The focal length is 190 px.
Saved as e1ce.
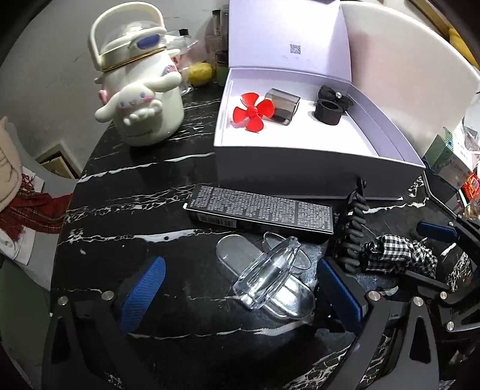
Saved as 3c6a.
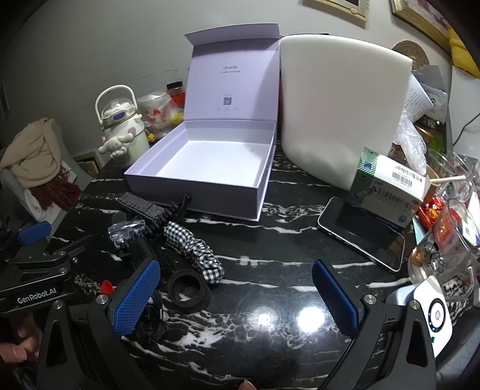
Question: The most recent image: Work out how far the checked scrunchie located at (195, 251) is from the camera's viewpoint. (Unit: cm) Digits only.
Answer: 18.3

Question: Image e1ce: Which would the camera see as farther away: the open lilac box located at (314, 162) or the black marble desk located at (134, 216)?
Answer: black marble desk

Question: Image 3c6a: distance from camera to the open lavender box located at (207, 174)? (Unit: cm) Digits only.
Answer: 33.5

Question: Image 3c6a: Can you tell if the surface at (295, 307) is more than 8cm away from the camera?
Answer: Yes.

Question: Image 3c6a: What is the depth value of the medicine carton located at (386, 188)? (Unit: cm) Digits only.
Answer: 19.3

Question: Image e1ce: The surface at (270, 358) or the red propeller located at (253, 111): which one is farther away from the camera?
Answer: red propeller located at (253, 111)

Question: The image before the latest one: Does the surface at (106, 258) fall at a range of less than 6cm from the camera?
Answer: No.

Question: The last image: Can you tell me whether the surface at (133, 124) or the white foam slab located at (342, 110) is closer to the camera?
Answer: white foam slab located at (342, 110)

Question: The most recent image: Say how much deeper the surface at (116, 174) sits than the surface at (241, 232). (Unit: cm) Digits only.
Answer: 13.5

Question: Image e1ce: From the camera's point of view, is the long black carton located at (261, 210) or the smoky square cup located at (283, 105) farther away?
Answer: smoky square cup

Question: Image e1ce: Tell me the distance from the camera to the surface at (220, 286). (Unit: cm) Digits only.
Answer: 12.6

